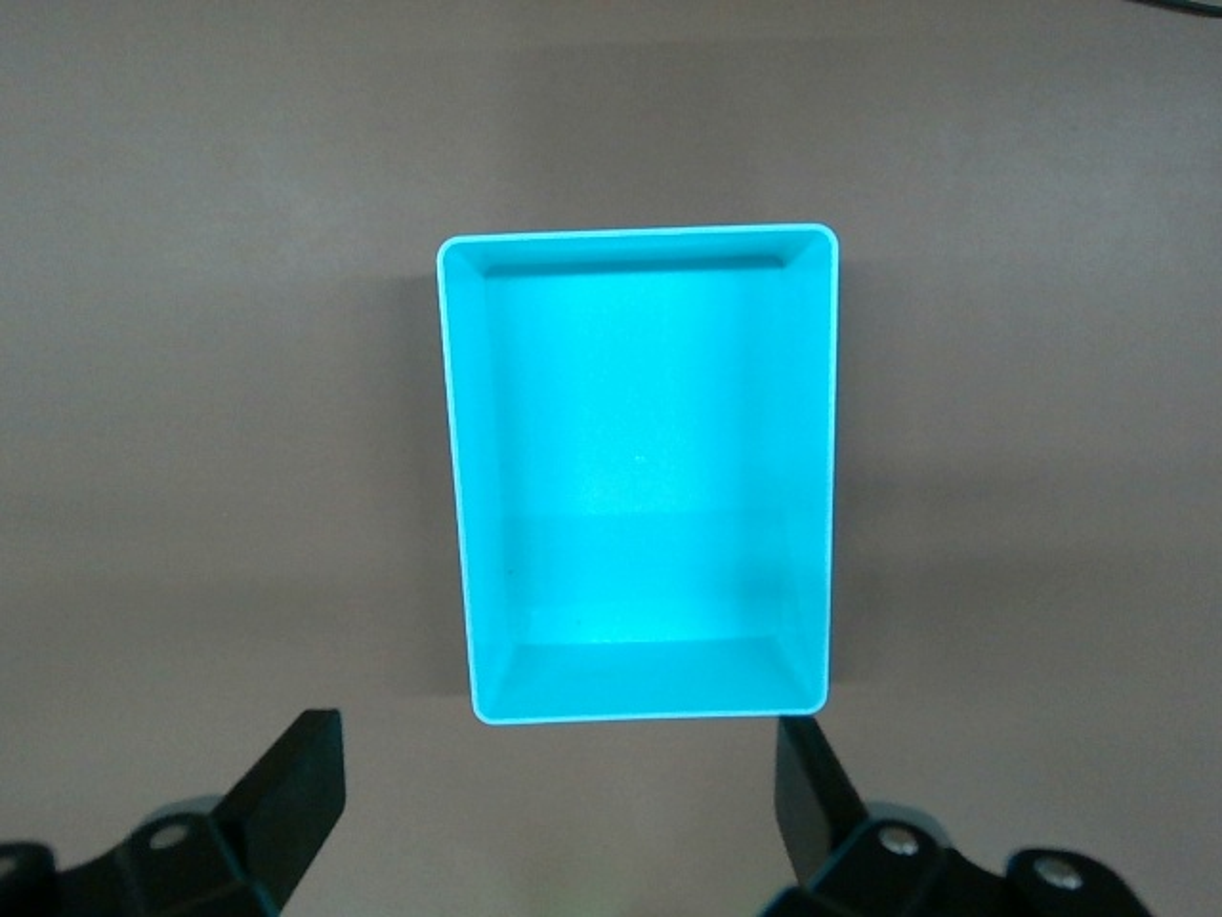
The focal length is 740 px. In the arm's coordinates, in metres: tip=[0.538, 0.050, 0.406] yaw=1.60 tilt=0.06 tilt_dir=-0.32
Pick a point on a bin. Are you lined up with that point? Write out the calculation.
Bin: at (640, 478)
Going straight down, the gripper lands at: (606, 449)
Error right in the image ≈ 0.025 m
Error up in the image ≈ -0.023 m
Image right, in the arm's axes = (cos(yaw), sin(yaw)) = (cos(1.60), sin(1.60)) = (-0.029, 1.000)
Image up, in the arm's axes = (-sin(yaw), cos(yaw)) = (-1.000, -0.029)
Move = error right × image right + error up × image up = 0.025 × (-0.029, 1.000) + (-0.023) × (-1.000, -0.029) = (0.022, 0.026) m
Goal = tip + move = (0.538, 0.050) + (0.022, 0.026) = (0.560, 0.076) m
Length of the move = √(0.022² + 0.026²) = 0.034 m
Lined up (within 0.02 m)? 0.034 ≥ 0.02, so no
